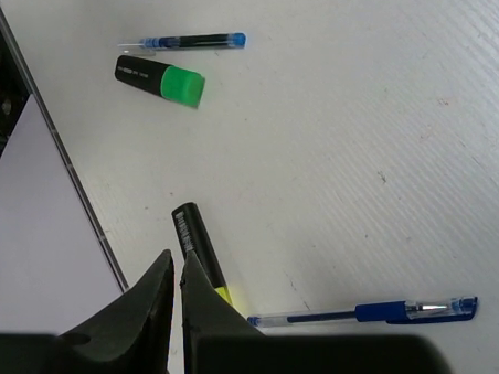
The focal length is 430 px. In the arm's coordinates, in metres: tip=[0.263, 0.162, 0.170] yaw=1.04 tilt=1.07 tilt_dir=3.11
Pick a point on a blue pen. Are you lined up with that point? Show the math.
Blue pen: pixel (457, 310)
Spot straight below the gripper: (355, 239)
Error right in the picture ≈ 0.057 m
Error up in the picture ≈ -0.035 m
Picture right, in the arm's axes = (cos(yaw), sin(yaw)) = (cos(1.04), sin(1.04)) = (0.506, 0.862)
Picture up, in the arm's axes = (-sin(yaw), cos(yaw)) = (-0.862, 0.506)
Move = error right · picture right + error up · picture up = 0.057 · (0.506, 0.862) + (-0.035) · (-0.862, 0.506) = (0.059, 0.031) m
New position = tip + move = (0.263, 0.162) + (0.059, 0.031) = (0.322, 0.193) m
Distance to move = √(0.059² + 0.031²) = 0.067 m
Lined up (within 0.02 m)? 0.067 ≥ 0.02, so no
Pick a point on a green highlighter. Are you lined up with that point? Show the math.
Green highlighter: pixel (180, 85)
Spot straight below the gripper: (355, 239)
Error right in the picture ≈ -0.134 m
Error up in the picture ≈ 0.116 m
Picture right, in the arm's axes = (cos(yaw), sin(yaw)) = (cos(1.04), sin(1.04)) = (0.506, 0.862)
Picture up, in the arm's axes = (-sin(yaw), cos(yaw)) = (-0.862, 0.506)
Move = error right · picture right + error up · picture up = -0.134 · (0.506, 0.862) + 0.116 · (-0.862, 0.506) = (-0.168, -0.057) m
New position = tip + move = (0.263, 0.162) + (-0.168, -0.057) = (0.095, 0.105) m
Distance to move = √((-0.168)² + (-0.057)²) = 0.177 m
Lined up (within 0.02 m)? 0.177 ≥ 0.02, so no
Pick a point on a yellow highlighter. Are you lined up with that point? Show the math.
Yellow highlighter: pixel (192, 234)
Spot straight below the gripper: (355, 239)
Error right in the picture ≈ -0.128 m
Error up in the picture ≈ -0.002 m
Picture right, in the arm's axes = (cos(yaw), sin(yaw)) = (cos(1.04), sin(1.04)) = (0.506, 0.862)
Picture up, in the arm's axes = (-sin(yaw), cos(yaw)) = (-0.862, 0.506)
Move = error right · picture right + error up · picture up = -0.128 · (0.506, 0.862) + (-0.002) · (-0.862, 0.506) = (-0.063, -0.111) m
New position = tip + move = (0.263, 0.162) + (-0.063, -0.111) = (0.200, 0.051) m
Distance to move = √((-0.063)² + (-0.111)²) = 0.128 m
Lined up (within 0.02 m)? 0.128 ≥ 0.02, so no
